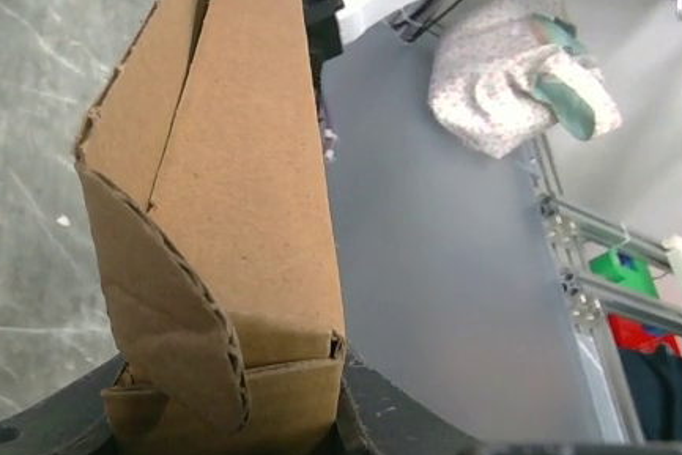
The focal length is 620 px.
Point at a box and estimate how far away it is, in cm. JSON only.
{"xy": [199, 155], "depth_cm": 10.7}
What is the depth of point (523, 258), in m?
0.763
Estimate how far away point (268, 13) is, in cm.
17.5
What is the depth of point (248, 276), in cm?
8.6
